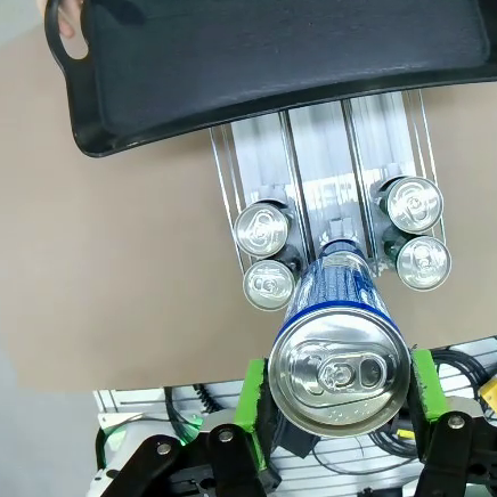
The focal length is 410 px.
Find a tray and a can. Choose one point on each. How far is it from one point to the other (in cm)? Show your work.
Tray: pixel (184, 59), depth ~ 31.6 cm
Can: pixel (340, 356), depth ~ 13.4 cm
Offset across the image ~ 23.8 cm
Depth offset = 31.6 - 13.4 = 18.2 cm
Total distance = sqrt(offset across the image**2 + depth offset**2) = sqrt(23.8**2 + 18.2**2) = 30.0 cm
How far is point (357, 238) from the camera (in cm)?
50.6
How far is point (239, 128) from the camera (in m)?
0.487
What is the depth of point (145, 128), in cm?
33.3
